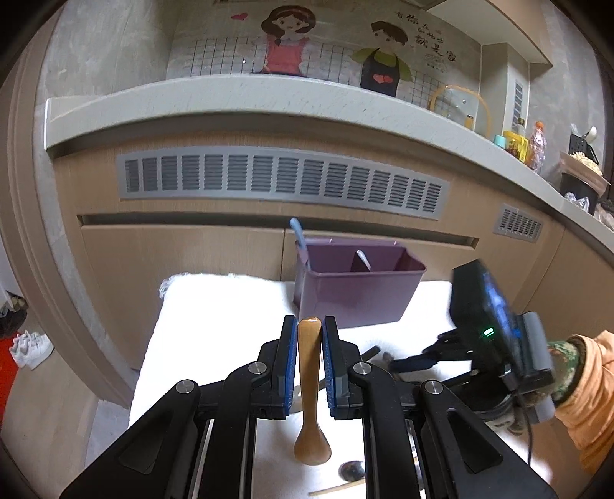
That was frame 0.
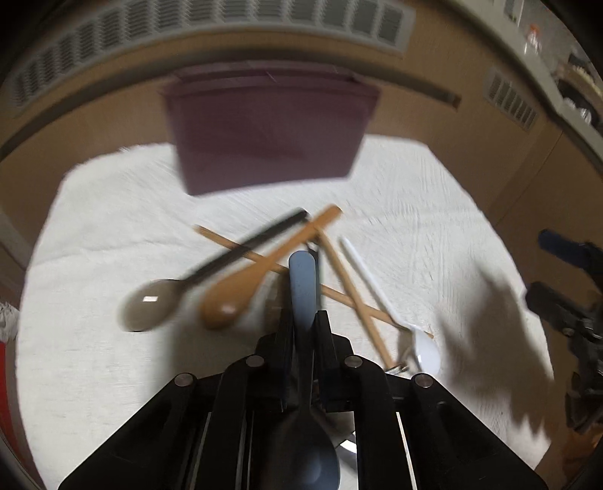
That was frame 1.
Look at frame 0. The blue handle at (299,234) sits 31.6 cm from the camera.
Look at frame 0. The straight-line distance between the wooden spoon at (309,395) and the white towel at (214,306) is 26.6 cm.
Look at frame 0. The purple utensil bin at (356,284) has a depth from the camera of 29.4 cm.
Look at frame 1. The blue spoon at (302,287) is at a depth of 12.5 cm.
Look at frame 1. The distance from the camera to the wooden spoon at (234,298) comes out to 13.8 cm.
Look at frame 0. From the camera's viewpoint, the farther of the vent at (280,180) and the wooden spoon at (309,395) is the vent.
